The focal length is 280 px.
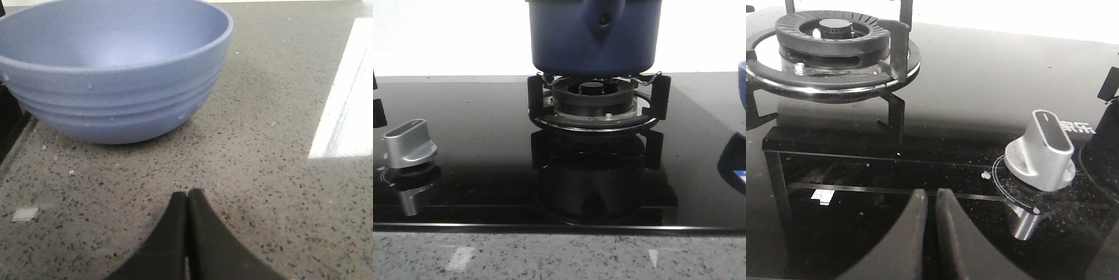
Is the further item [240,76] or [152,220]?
[240,76]

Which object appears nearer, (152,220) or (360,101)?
(152,220)

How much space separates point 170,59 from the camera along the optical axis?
4.99 inches

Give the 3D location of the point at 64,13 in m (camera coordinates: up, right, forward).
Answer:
(0.094, -0.097, 0.225)

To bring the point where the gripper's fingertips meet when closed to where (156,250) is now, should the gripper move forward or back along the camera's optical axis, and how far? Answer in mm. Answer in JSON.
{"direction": "back", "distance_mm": 44}

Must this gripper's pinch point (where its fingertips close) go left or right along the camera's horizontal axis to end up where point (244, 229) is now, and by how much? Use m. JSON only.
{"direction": "right", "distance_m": 0.028}

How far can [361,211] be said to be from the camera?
0.16 m

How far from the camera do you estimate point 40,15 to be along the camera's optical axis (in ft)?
0.68

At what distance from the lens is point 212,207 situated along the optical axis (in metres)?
0.16

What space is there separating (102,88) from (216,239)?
8.2cm

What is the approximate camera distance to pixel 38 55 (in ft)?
0.68

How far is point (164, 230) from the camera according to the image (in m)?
0.08

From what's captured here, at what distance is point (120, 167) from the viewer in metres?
0.18

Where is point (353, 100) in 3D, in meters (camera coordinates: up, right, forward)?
(0.029, 0.144, 0.251)

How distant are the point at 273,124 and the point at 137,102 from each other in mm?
123

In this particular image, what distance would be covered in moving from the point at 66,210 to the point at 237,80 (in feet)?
0.63

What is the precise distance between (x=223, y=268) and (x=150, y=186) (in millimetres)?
109

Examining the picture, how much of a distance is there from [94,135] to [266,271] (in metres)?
0.12

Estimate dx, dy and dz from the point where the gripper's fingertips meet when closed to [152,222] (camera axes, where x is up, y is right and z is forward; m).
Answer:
(-0.014, -0.020, 0.032)

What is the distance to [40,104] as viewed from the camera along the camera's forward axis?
14.3 centimetres

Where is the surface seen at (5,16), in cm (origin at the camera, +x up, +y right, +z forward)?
(7.5, -11.8, 18.4)

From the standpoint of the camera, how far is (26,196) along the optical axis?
0.16 metres

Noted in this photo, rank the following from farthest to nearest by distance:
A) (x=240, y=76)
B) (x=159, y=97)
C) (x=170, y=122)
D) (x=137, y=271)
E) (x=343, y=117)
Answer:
(x=240, y=76) → (x=343, y=117) → (x=170, y=122) → (x=159, y=97) → (x=137, y=271)

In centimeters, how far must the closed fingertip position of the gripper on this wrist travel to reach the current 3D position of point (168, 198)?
4.7

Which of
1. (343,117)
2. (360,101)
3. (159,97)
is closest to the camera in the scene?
(159,97)

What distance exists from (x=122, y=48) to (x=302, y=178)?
0.18 meters

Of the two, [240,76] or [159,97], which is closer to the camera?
[159,97]
